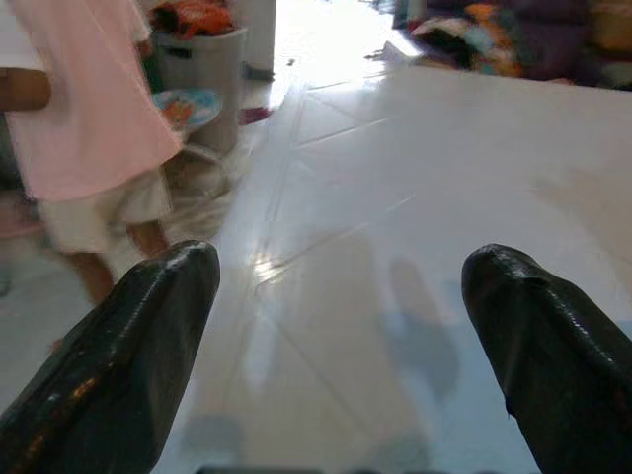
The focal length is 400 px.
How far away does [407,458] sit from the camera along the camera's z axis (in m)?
0.153

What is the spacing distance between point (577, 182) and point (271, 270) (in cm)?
31.1

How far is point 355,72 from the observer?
58.3 centimetres

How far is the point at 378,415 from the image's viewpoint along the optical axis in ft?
0.543

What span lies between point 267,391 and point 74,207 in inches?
27.82

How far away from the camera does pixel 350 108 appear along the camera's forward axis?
1.505ft

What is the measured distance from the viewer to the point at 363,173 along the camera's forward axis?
333 mm

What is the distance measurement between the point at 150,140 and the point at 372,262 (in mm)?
648

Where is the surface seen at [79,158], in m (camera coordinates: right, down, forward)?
(-0.408, -0.133, 0.675)

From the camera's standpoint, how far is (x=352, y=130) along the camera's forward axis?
1.331 ft

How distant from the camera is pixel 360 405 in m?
0.168

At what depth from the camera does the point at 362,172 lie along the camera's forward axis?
0.335 meters

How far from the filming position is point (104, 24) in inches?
25.08

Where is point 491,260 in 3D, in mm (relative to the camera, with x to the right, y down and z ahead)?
(40, 6, 94)

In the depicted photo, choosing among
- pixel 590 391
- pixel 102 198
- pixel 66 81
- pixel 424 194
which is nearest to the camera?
pixel 590 391

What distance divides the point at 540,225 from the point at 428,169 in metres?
0.103

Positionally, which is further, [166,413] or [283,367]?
[283,367]

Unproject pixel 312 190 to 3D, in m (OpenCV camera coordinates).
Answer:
(-0.006, -0.035, 0.301)

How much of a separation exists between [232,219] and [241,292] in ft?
0.215

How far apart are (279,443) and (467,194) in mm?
248

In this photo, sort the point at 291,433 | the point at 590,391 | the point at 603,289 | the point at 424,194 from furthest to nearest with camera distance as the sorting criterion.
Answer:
the point at 424,194, the point at 603,289, the point at 291,433, the point at 590,391

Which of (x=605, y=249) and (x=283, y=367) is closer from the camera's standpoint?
(x=283, y=367)

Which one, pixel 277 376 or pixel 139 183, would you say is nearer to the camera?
pixel 277 376
